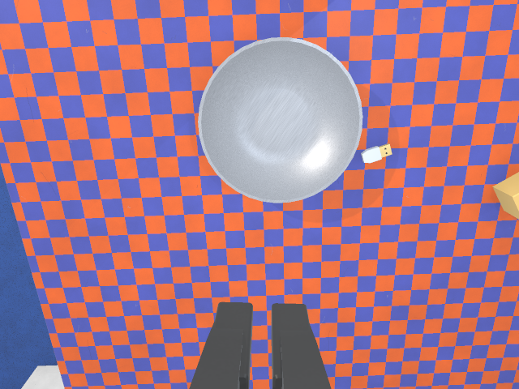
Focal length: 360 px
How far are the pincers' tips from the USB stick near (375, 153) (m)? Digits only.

0.326

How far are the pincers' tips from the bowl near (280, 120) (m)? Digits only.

0.303

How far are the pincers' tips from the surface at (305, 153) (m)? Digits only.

0.305

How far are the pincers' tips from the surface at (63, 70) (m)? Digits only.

0.367

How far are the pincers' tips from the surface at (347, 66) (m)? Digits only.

0.326

